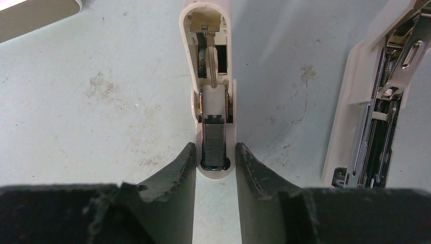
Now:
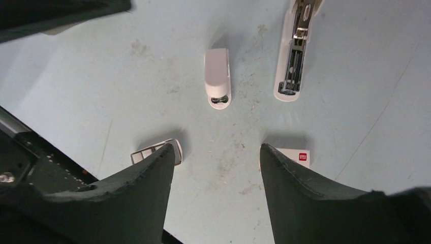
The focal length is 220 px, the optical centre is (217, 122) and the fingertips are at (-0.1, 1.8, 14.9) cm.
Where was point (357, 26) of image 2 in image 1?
out of view
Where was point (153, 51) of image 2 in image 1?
[123, 92]
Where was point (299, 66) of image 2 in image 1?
[380, 149]
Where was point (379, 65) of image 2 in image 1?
out of view
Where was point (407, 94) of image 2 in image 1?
out of view
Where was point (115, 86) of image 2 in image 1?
[56, 144]
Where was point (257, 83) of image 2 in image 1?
[293, 162]
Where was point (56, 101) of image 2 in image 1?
out of view
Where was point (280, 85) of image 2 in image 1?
[336, 173]
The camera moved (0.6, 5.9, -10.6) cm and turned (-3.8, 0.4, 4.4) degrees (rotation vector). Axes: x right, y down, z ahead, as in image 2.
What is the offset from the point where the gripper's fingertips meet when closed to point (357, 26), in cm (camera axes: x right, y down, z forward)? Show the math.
In image 1: out of view, so can't triangulate
Depth by eye ≈ 24.6 cm
Right of the camera ≈ 15.9 cm
Down from the camera ≈ -10.9 cm
Offset = (right, down, depth) − fingertips = (15.9, -10.9, 24.6) − (-0.1, 1.8, 14.9) = (16.0, -12.7, 9.7) cm
Between the fingers? no
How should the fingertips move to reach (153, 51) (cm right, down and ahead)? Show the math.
In image 1: (123, 92)
Lens distortion: small
With the camera's turn undone = (123, 92) rotated by (3.8, -0.4, -4.4) degrees = (118, 84)
Parallax in x = 118 − 153 = -35 px
Pixels from centre = 118 − 217 = -99 px
Depth = (focal length × move right − pixels from centre × move ahead) / parallax = (220 × 0.6 − (-99) × (-10.6)) / (-35) = (132 − 1049.4) / (-35) = -917.4 / (-35) = 26.2 cm
Right of the camera ≈ -7.7 cm
Down from the camera ≈ -8.6 cm
Offset = (right, down, depth) − fingertips = (-7.7, -8.6, 26.2) − (-0.1, 1.8, 14.9) = (-7.6, -10.4, 11.3) cm
Between the fingers? no
